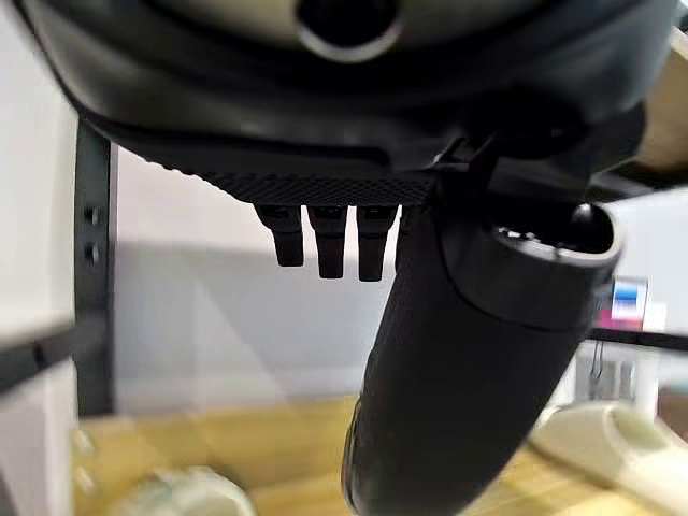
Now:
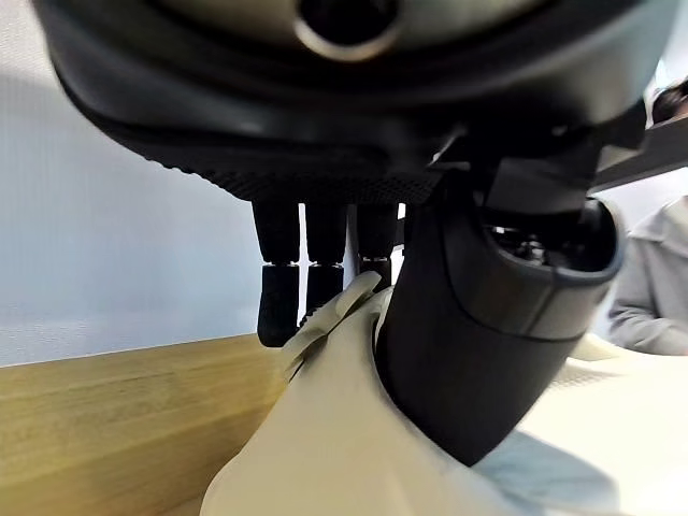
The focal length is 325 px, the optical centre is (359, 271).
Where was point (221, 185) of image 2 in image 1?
on the gripper
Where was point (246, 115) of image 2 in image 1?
on the gripper
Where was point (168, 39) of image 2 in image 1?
on the gripper
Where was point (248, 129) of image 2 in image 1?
on the gripper
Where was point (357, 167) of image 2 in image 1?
on the gripper
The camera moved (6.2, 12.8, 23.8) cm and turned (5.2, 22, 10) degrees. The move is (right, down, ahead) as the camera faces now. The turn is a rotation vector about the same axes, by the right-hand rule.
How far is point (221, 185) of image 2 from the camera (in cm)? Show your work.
In image 1: it moves with the camera, so can't triangulate
Depth ≈ 7.8 cm
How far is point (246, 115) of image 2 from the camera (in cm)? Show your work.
In image 1: it moves with the camera, so can't triangulate
Depth ≈ 5.0 cm
